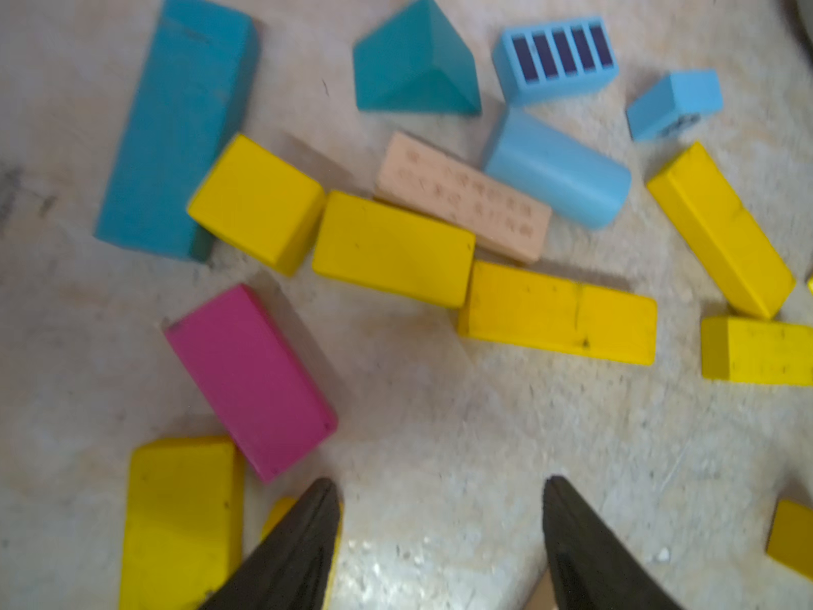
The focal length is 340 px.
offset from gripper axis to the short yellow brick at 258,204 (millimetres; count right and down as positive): [-58, -64]
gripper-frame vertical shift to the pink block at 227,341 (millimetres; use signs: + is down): -24
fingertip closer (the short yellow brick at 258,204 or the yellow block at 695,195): short yellow brick
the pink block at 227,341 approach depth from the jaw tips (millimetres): 35
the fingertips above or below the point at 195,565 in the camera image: above
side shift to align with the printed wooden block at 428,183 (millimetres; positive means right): -4
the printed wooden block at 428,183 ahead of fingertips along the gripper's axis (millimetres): 83
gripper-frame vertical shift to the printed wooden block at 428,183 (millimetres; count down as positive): -65
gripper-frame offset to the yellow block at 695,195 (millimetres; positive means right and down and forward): [129, -55, 114]
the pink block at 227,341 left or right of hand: left
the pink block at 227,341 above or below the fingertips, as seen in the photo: above
